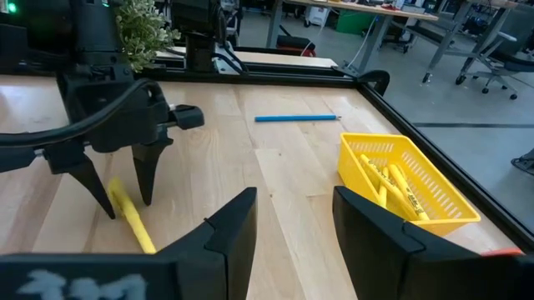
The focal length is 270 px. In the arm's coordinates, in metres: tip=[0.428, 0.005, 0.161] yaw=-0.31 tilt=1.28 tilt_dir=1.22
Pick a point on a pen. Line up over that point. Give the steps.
Pen: at (136, 221)
Where the gripper would land: below the image
Gap right in the image ≈ -0.122 m
Gap up in the image ≈ 0.094 m
Image right, in the arm's axes = (cos(yaw), sin(yaw)) = (cos(-0.31), sin(-0.31)) = (0.952, -0.305)
Image up, in the arm's axes = (-sin(yaw), cos(yaw)) = (0.305, 0.952)
Move = gap right × image right + gap up × image up = -0.122 × (0.952, -0.305) + 0.094 × (0.305, 0.952) = (-0.087, 0.127) m
Goal = tip + move = (0.428, 0.005) + (-0.087, 0.127) = (0.341, 0.132) m
Length of the move = √((-0.087)² + 0.127²) = 0.154 m
Lined up already (within 0.02 m)? 0.154 ≥ 0.02, so no
